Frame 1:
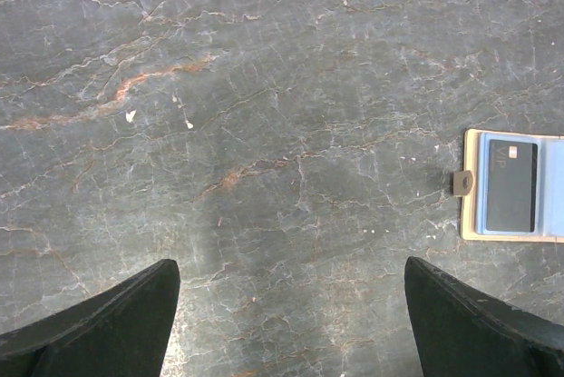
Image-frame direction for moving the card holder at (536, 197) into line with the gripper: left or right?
left
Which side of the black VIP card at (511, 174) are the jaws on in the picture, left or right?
left
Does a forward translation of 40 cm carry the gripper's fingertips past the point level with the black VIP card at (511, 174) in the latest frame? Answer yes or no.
Yes.
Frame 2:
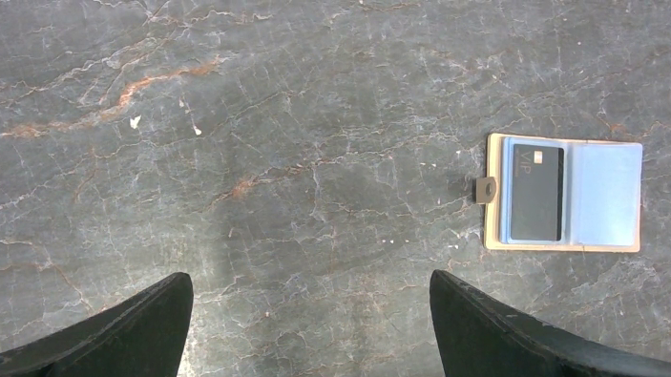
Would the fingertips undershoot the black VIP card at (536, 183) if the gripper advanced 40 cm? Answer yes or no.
No.
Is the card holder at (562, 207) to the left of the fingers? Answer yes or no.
No.
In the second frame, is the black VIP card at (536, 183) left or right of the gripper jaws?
right
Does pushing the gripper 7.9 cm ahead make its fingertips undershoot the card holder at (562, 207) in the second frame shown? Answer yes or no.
Yes.
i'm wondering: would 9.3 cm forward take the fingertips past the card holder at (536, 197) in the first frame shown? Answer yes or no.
No.
